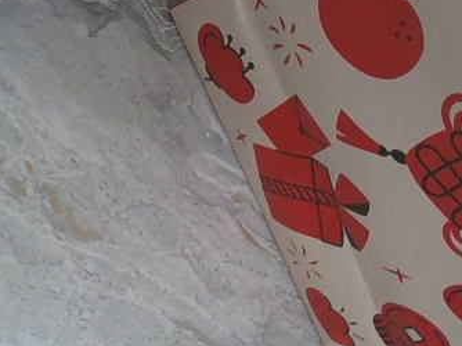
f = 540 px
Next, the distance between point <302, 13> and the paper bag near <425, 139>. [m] Roughly 0.061 metres.
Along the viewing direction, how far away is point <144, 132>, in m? Roughly 0.250 metres.
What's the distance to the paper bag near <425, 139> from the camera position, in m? Roughly 0.184 metres.
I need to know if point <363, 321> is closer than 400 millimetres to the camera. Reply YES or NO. YES.
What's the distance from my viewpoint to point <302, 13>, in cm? Roughly 19.8 centimetres.
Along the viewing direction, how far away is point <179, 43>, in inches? Roughly 10.2 inches.
